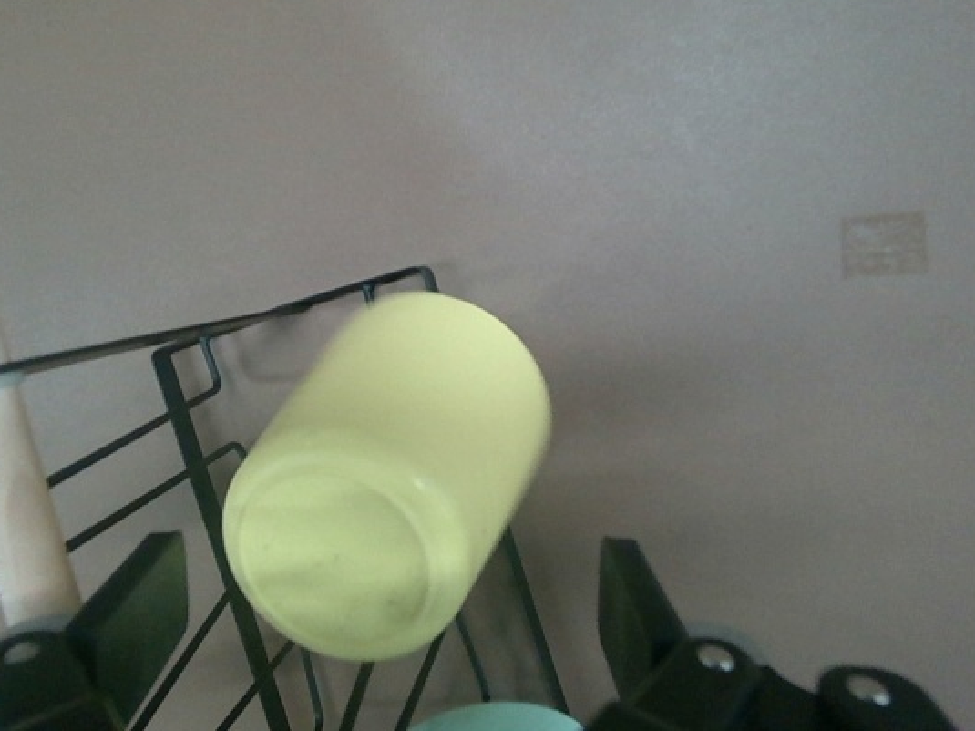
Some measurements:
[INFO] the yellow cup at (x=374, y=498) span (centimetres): 9.5
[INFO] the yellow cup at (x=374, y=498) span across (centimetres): 5.6
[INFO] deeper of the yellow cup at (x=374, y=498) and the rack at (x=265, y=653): rack
